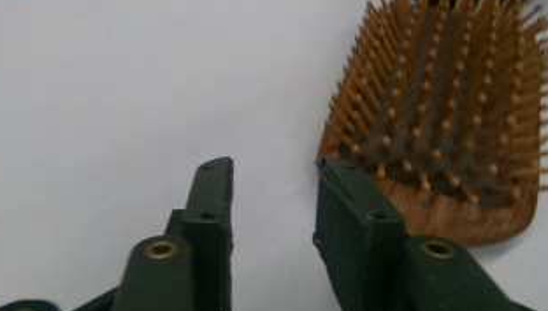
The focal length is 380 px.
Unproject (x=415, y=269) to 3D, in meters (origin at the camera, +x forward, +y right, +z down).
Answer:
(0.067, 0.024, 0.020)

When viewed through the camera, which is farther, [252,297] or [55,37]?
[55,37]

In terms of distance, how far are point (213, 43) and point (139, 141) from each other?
0.079 m

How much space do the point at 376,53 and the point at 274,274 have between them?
0.358ft

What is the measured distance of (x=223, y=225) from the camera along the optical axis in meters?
0.077

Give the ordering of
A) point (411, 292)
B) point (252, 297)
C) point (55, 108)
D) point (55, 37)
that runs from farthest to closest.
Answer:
point (55, 37) > point (55, 108) > point (252, 297) > point (411, 292)

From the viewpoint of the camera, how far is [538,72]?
176mm

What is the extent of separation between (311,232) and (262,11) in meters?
0.151

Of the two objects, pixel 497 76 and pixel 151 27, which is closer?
pixel 497 76

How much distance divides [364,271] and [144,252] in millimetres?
43

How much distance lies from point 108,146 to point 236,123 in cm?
6.5

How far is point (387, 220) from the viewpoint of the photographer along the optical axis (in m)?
0.075

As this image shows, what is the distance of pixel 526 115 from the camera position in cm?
16.0

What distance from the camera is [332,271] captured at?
0.092 m

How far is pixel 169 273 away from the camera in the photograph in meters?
0.064

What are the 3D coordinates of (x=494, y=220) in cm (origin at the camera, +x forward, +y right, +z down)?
(14.6, 8.0, 2.4)

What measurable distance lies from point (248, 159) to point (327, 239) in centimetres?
8.9

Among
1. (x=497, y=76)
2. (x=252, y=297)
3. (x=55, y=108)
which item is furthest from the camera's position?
(x=55, y=108)

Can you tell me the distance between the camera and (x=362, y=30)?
193 millimetres

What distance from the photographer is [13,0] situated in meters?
0.259

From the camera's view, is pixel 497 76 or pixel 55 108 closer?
pixel 497 76

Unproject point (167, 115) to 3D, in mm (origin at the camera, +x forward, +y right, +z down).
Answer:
(195, -56, -21)

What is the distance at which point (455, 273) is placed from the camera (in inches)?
2.57
